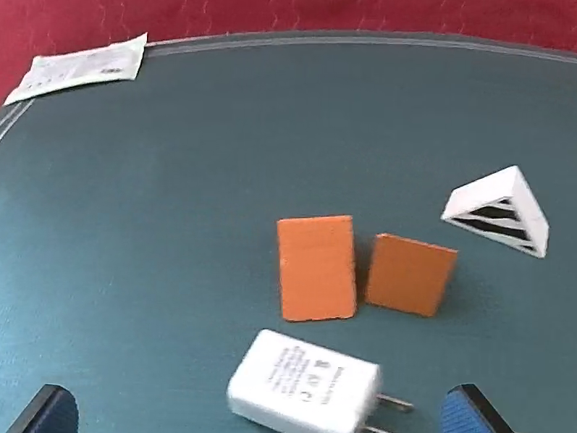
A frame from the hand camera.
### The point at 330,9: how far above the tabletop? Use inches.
The point at 330,9 is 0.9 inches above the tabletop.

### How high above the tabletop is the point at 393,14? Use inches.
Relative to the tabletop, the height of the point at 393,14 is 0.7 inches.

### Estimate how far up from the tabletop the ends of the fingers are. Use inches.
The tool tip's height over the tabletop is 1.1 inches.

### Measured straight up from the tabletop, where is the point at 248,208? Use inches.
The point at 248,208 is 0.0 inches above the tabletop.

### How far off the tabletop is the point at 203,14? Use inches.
The point at 203,14 is 1.0 inches above the tabletop.

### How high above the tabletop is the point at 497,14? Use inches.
Measured up from the tabletop, the point at 497,14 is at 1.3 inches.

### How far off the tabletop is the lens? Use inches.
The lens's height over the tabletop is 5.7 inches.

